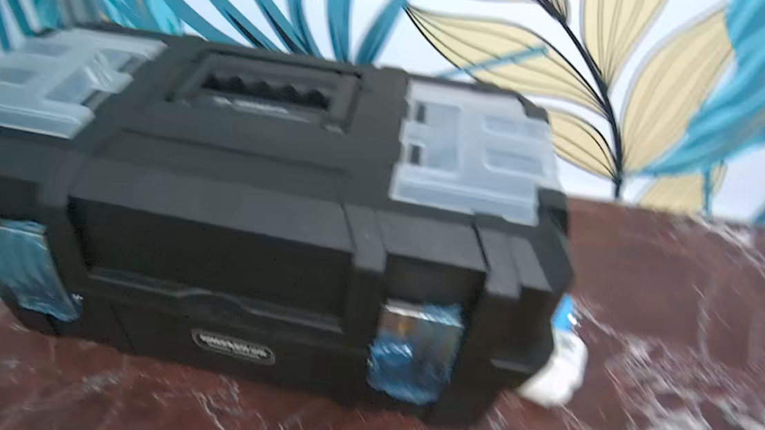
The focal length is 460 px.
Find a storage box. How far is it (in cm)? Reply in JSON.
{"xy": [278, 218], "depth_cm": 25.2}
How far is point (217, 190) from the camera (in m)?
0.258
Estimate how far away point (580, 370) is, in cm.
37.2
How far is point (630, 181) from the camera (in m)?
0.576
